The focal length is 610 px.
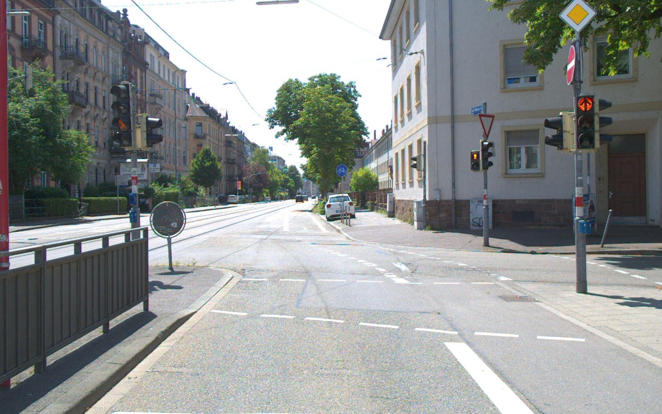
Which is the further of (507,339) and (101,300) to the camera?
(507,339)

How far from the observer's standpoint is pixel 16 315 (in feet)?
14.4

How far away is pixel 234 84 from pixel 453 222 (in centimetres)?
1000

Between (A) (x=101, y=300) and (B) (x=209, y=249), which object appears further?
(B) (x=209, y=249)

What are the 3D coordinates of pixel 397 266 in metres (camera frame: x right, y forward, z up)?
(1.43, 13.19, -1.24)

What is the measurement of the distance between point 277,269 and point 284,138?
2126 inches

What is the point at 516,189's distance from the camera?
73.1 feet

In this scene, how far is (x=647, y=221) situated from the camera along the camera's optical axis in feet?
69.2

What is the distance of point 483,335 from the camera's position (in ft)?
22.7

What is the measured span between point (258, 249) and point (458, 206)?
9.13m

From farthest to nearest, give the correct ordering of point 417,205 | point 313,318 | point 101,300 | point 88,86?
point 88,86, point 417,205, point 313,318, point 101,300

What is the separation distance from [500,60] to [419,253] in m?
9.74

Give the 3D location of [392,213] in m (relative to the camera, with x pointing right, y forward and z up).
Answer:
(3.52, 34.72, -0.36)

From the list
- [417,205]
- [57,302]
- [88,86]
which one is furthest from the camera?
[88,86]

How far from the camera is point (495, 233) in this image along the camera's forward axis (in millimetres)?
20795

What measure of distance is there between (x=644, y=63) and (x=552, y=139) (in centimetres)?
1316

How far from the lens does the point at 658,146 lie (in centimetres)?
2032

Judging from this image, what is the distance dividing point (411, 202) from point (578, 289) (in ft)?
58.4

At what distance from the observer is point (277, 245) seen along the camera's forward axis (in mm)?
18435

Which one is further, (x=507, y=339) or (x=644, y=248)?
(x=644, y=248)

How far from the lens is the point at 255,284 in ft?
34.3

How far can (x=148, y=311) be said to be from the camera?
25.0 ft

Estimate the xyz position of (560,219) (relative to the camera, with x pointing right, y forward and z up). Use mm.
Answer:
(8148, 21668, -427)
